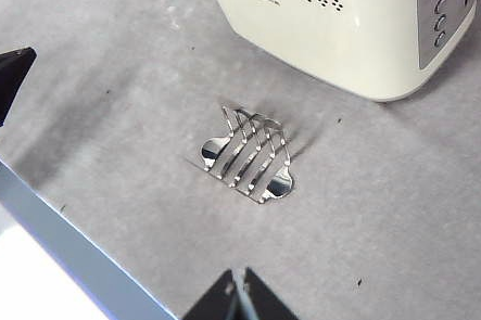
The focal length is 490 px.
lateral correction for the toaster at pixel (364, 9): right
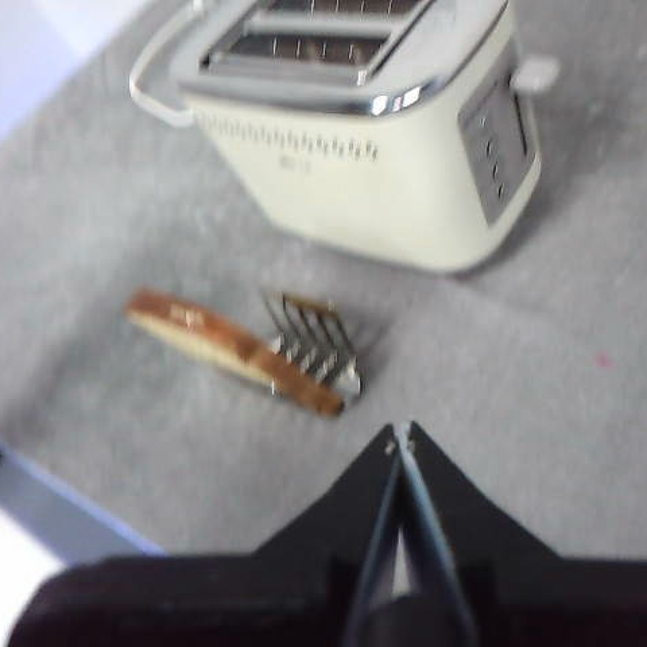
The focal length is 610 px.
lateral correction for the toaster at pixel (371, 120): left
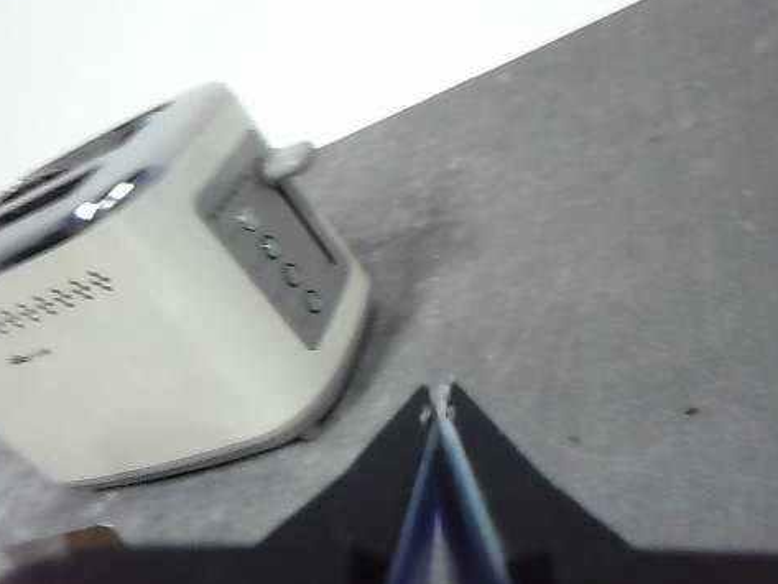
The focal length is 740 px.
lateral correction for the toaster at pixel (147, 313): left
